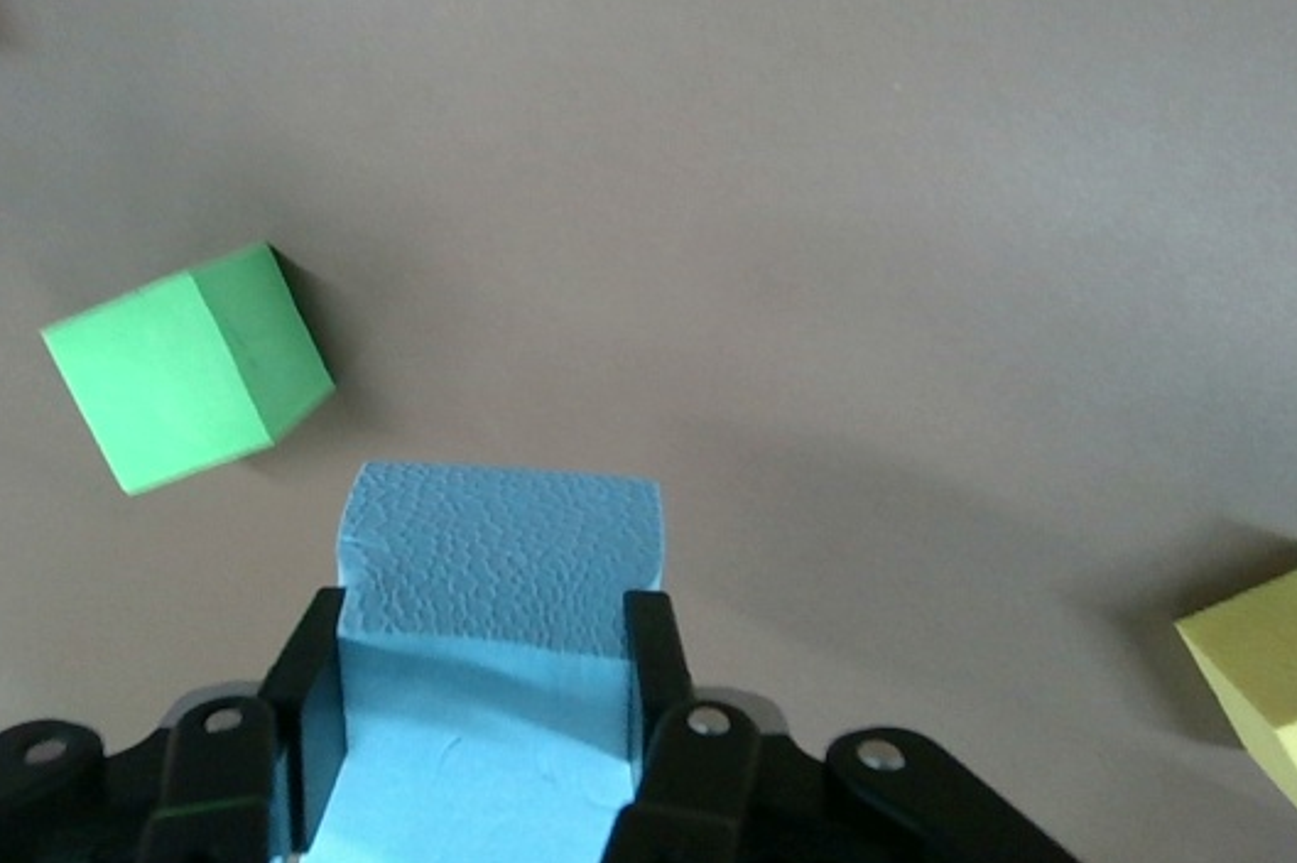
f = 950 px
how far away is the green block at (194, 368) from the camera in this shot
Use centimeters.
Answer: 31.0
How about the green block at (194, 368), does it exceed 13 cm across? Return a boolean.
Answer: false
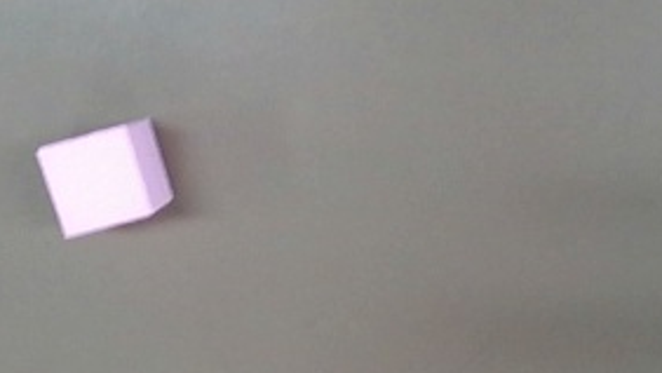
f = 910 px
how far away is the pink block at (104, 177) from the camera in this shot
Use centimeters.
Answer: 58.4
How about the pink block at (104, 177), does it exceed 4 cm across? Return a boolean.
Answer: true
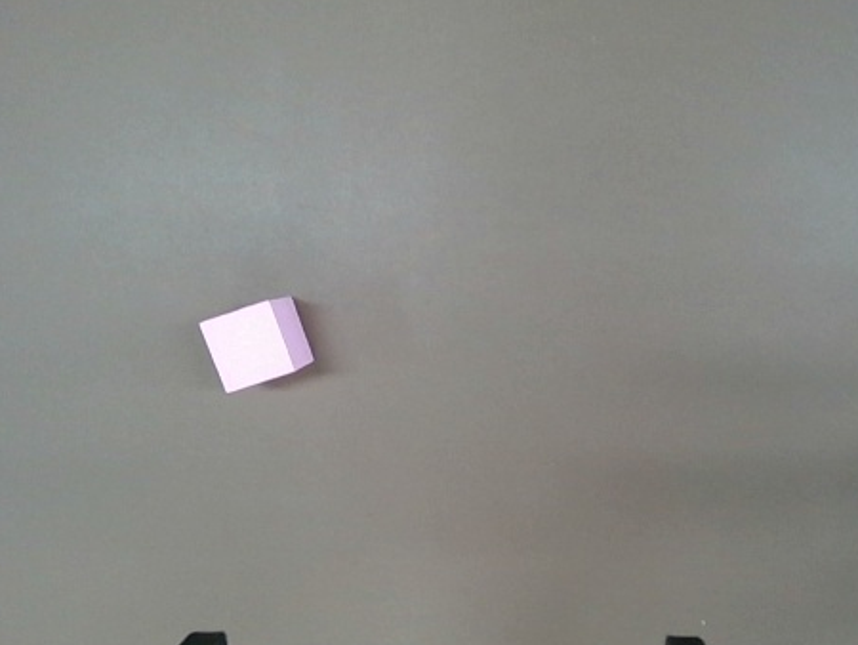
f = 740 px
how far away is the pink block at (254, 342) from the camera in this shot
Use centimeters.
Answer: 58.4
